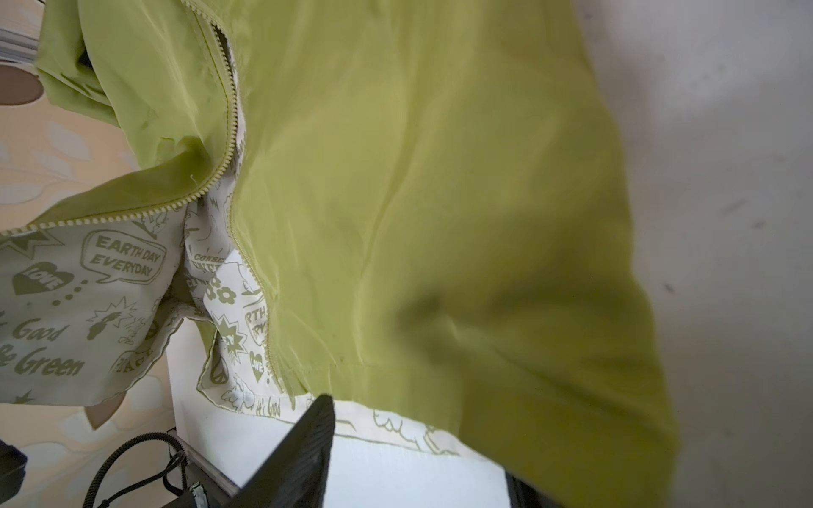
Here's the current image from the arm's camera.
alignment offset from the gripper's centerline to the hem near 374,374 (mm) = 19 to the left, 26 down
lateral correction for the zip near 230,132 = left
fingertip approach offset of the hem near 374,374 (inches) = 1.4
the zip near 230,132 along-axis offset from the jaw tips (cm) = 19.4
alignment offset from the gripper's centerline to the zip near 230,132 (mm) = 153 to the left, 61 up
